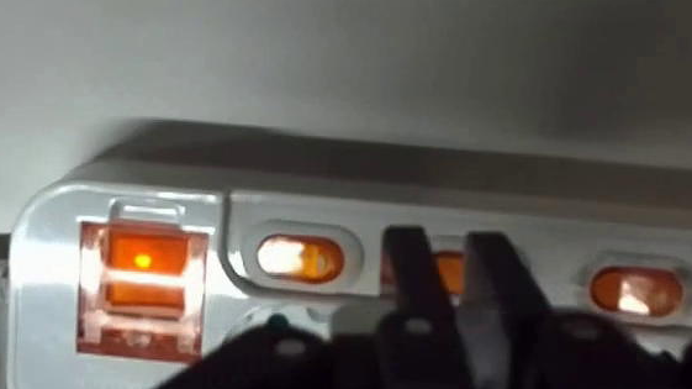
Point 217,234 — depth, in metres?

0.224 meters

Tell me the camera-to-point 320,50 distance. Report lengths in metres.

0.246 meters

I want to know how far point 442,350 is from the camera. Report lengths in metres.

0.124 meters

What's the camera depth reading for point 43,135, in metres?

0.251 meters

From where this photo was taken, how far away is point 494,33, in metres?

0.245 meters

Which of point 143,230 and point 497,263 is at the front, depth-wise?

Point 497,263

